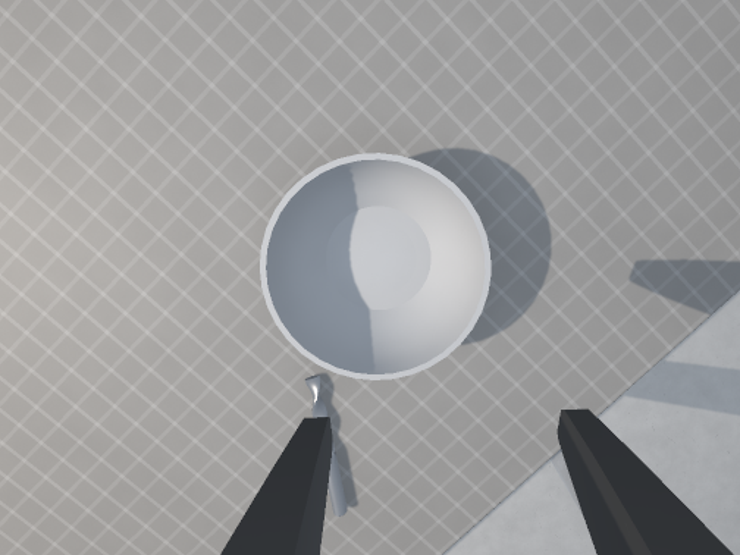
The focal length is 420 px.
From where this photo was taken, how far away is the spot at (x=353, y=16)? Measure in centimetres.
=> 21.7 centimetres.
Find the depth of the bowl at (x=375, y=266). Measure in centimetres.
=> 24.1 centimetres.
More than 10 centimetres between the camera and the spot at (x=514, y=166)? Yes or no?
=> Yes.
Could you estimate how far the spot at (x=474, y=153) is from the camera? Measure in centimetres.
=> 22.8 centimetres.
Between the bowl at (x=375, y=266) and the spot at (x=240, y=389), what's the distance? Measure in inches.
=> 4.4 inches.
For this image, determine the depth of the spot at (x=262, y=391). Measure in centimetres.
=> 26.5 centimetres.
